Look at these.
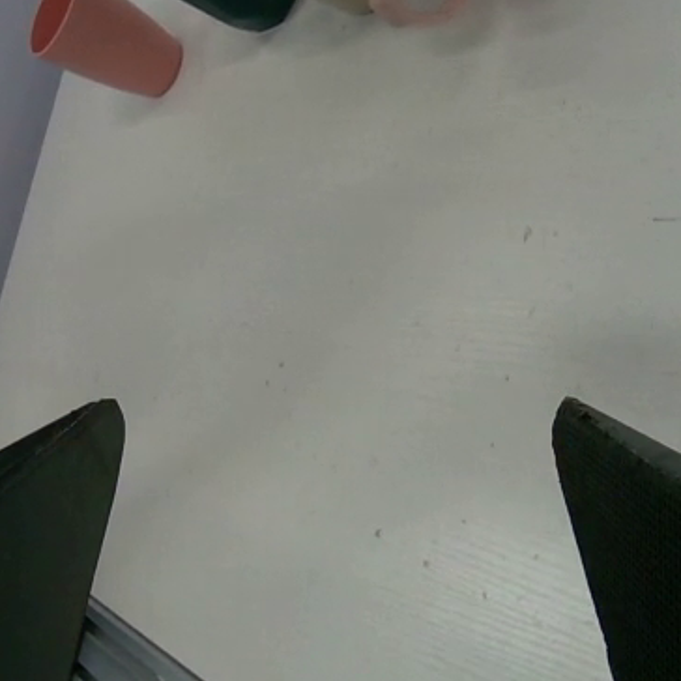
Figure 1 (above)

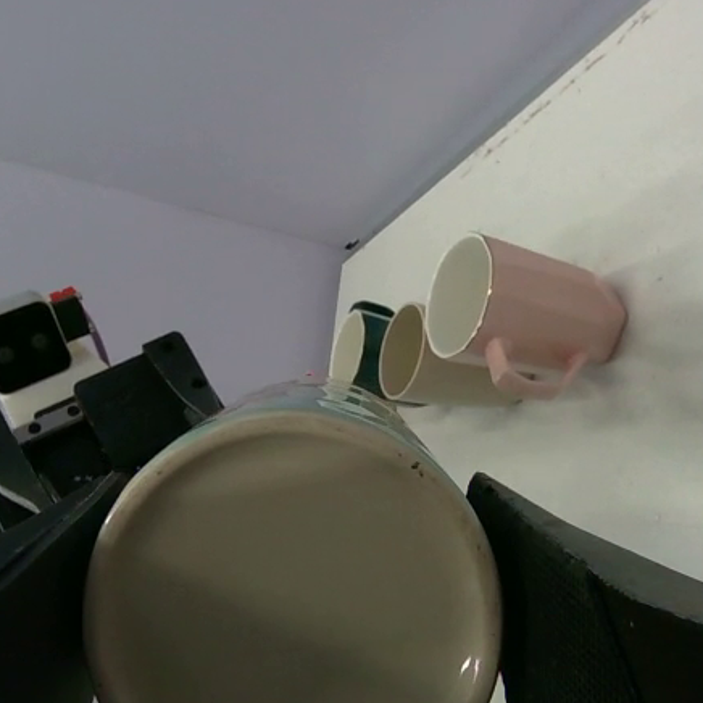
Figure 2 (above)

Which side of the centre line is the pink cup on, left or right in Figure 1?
Left.
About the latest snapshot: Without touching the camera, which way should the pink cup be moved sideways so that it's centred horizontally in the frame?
Left.
